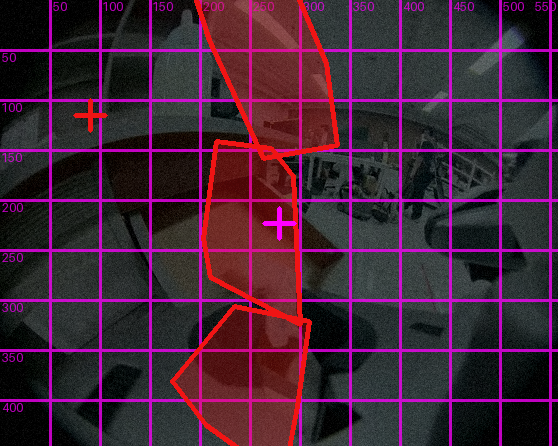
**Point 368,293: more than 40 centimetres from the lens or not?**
yes

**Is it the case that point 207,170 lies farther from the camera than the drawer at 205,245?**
no

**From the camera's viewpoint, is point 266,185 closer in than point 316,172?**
yes

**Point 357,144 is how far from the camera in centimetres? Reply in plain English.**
The range from the camera to point 357,144 is 157.4 centimetres.

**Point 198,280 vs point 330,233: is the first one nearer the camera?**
yes

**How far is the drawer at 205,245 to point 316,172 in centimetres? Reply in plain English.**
Between the drawer at 205,245 and point 316,172, the distance is 280.7 centimetres.

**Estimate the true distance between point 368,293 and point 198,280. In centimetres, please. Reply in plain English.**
The distance of point 368,293 from point 198,280 is about 107.9 centimetres.

